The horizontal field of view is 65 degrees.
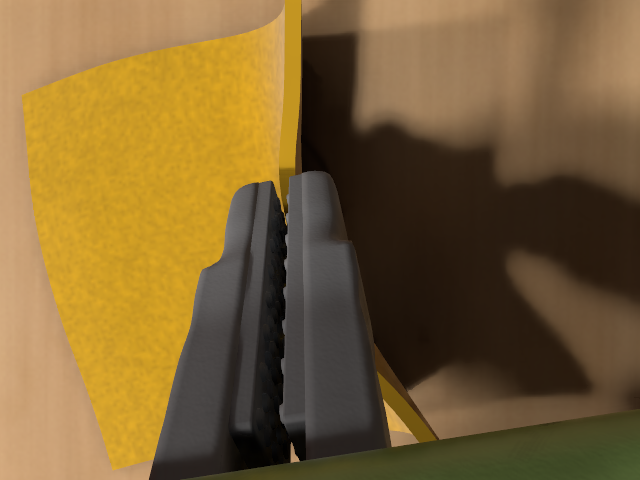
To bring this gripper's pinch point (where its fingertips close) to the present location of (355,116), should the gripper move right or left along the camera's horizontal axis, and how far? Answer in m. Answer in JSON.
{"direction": "right", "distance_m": 0.021}

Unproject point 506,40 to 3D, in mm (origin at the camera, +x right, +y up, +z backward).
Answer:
(68, 73, -183)

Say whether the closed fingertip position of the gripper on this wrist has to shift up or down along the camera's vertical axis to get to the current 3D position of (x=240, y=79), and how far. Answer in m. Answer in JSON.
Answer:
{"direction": "up", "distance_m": 0.042}

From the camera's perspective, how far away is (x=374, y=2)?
0.609 ft

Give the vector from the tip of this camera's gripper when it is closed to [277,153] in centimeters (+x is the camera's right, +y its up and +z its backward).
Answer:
(-0.7, 1.4, -3.5)

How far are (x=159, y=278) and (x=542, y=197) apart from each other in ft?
0.479

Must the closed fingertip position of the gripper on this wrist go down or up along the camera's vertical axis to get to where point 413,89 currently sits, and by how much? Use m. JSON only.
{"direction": "up", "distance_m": 0.039}

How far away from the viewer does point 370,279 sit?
7.43 inches

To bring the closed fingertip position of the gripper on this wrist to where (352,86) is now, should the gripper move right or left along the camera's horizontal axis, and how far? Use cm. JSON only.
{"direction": "right", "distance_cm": 2.0}

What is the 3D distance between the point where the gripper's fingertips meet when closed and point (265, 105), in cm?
4.9

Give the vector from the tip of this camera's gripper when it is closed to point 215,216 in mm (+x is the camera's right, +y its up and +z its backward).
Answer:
(-31, -8, -43)

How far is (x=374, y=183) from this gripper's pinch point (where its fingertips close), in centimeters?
5.2

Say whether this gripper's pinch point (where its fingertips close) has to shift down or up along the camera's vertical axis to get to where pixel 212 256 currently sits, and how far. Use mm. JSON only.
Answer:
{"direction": "down", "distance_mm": 24}

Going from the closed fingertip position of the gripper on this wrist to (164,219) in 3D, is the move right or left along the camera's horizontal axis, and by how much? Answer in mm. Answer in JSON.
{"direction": "left", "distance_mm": 51}

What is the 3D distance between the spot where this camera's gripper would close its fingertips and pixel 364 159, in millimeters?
51

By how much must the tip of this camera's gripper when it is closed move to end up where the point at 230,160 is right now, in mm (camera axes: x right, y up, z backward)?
(-25, 12, -42)

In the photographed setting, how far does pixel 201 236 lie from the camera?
0.618 ft

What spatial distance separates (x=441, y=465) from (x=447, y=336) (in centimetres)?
14.8

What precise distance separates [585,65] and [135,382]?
20.4cm

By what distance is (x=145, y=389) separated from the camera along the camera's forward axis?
7.50 inches
